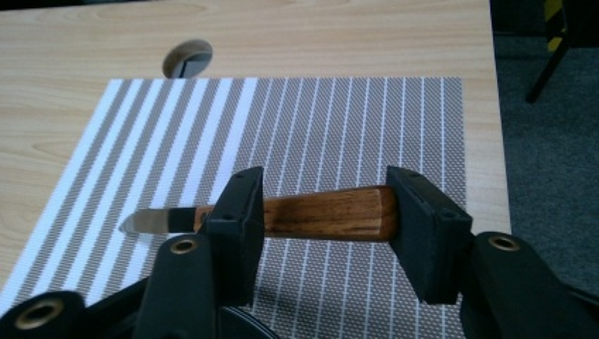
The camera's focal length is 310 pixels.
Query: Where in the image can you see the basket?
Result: can't see any basket
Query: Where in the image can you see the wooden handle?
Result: x=325, y=212
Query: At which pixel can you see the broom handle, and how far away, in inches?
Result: broom handle not visible
